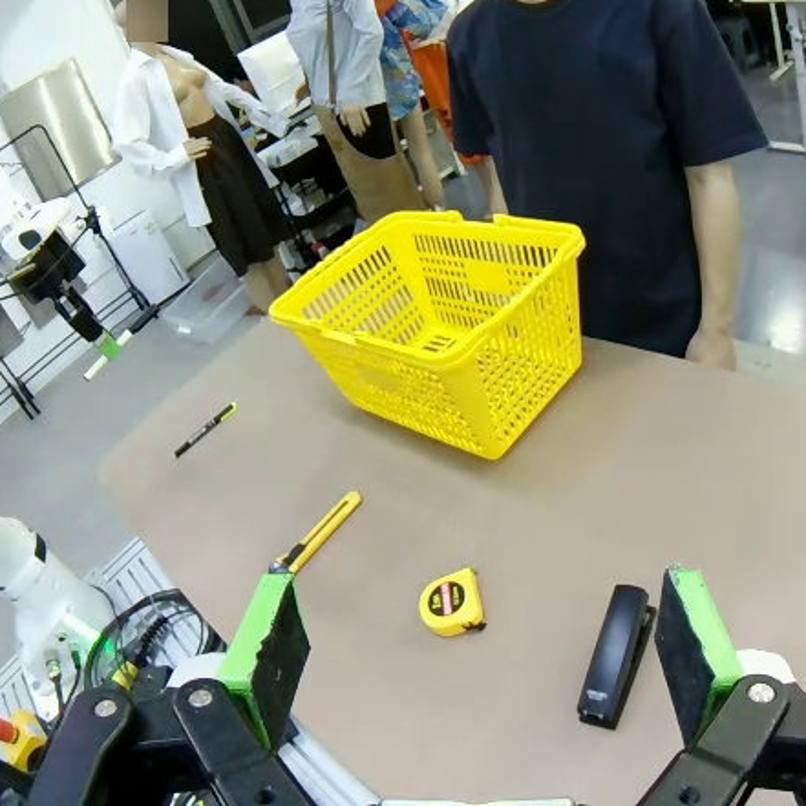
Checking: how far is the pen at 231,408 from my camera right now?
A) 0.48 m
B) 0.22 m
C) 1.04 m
C
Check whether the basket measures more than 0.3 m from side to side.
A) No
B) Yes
B
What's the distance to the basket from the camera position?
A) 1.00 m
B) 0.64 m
A
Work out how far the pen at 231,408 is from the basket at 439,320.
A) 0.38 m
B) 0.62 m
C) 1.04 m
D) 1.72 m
A
